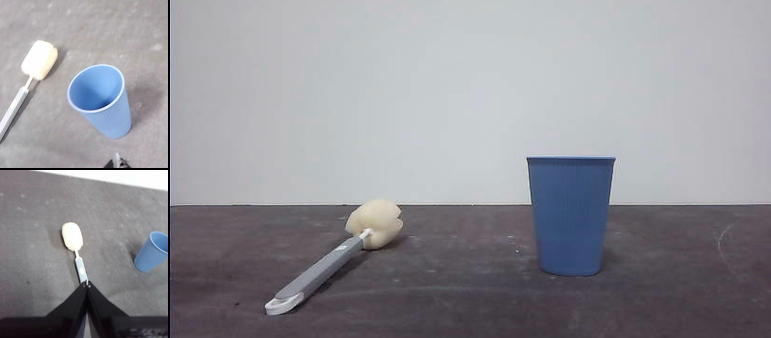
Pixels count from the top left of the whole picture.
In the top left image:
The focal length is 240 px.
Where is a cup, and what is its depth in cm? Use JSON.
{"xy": [101, 99], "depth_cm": 38.7}
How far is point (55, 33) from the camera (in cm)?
58.7
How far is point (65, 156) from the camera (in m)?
0.410
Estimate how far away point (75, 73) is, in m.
0.503
